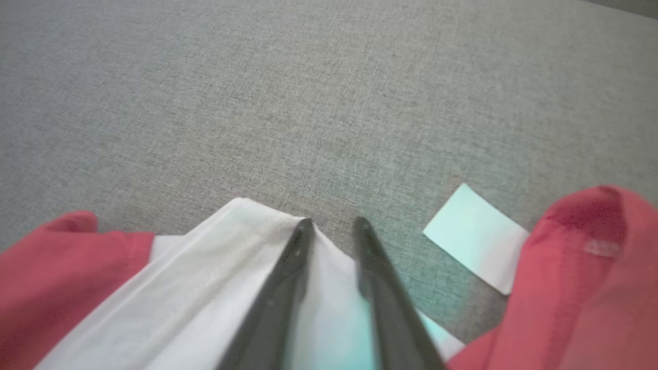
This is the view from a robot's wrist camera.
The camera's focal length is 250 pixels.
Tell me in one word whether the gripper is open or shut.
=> Open
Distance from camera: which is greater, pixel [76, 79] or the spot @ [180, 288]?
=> pixel [76, 79]
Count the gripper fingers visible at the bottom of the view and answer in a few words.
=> Two fingers
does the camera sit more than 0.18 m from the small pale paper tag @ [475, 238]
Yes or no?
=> No.
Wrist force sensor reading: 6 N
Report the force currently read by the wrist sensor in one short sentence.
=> The wrist force sensor reads 6 N.
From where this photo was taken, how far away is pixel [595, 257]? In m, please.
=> 0.083
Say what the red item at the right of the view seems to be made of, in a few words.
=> Soft fabric
